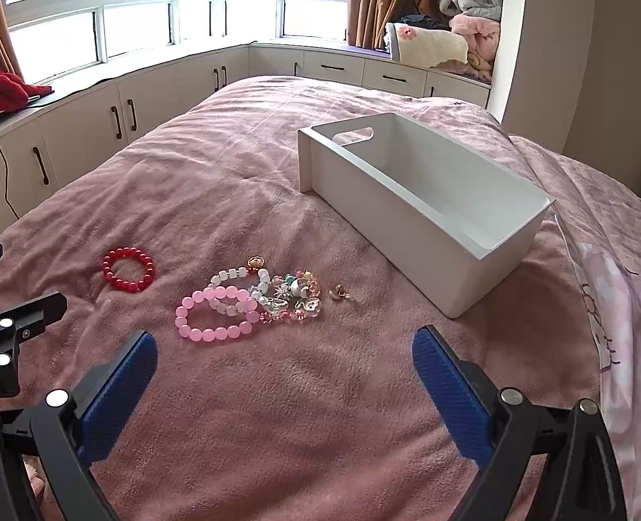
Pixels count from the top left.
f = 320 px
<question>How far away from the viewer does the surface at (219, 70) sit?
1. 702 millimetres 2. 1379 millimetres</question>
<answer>2.</answer>
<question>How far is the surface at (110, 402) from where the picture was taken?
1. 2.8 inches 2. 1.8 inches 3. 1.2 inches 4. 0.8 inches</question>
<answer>1.</answer>
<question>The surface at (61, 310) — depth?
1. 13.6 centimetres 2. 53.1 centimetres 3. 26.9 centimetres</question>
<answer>1.</answer>
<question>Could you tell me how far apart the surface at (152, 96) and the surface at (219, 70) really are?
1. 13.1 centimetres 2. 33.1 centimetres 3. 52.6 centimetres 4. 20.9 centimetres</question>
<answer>3.</answer>
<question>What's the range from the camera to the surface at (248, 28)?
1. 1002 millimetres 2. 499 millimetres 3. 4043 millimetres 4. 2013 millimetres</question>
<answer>4.</answer>
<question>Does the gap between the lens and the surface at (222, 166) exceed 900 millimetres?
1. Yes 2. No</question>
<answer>2.</answer>
